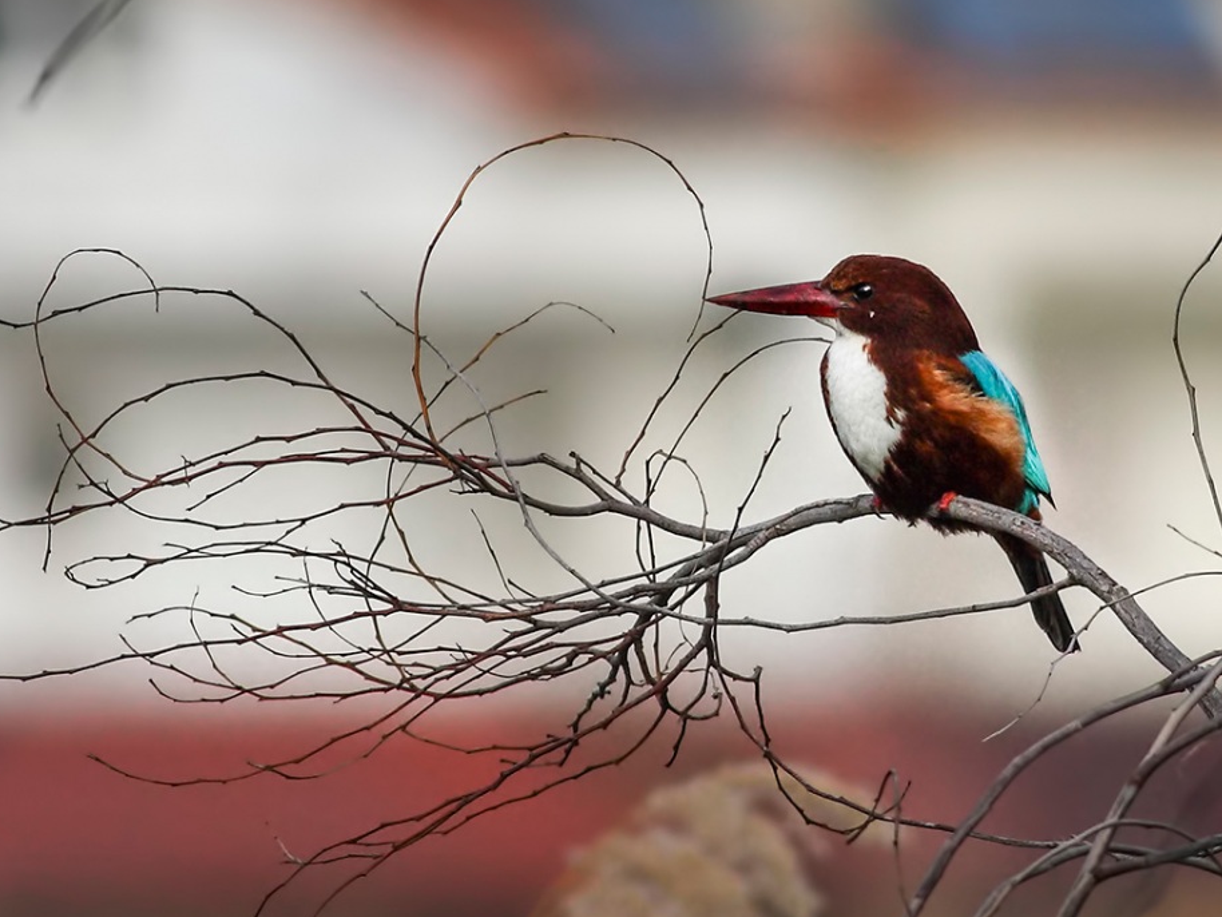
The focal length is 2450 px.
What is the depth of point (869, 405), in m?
1.155
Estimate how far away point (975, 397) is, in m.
1.150
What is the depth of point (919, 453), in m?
1.144
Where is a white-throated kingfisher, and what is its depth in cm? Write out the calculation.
Position in the image: (921, 403)
Edges: (828, 274), (1075, 646)
Span in pixels = √((1075 − 828)² + (646 − 274)²) = 447 px
True span ≈ 21.0 cm
Depth = focal length × true span / span in pixels = 2450 × 21.0 / 447 = 115.1 cm
